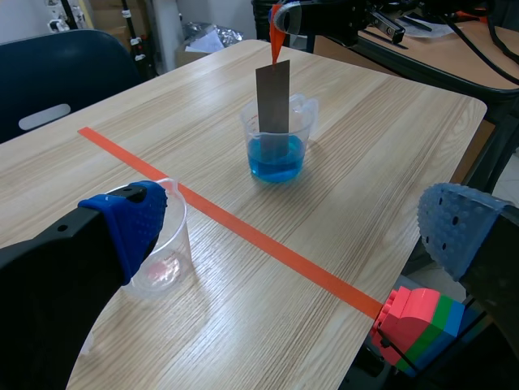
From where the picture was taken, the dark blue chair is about 28.7in away.
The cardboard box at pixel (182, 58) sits 85.0in from the camera.
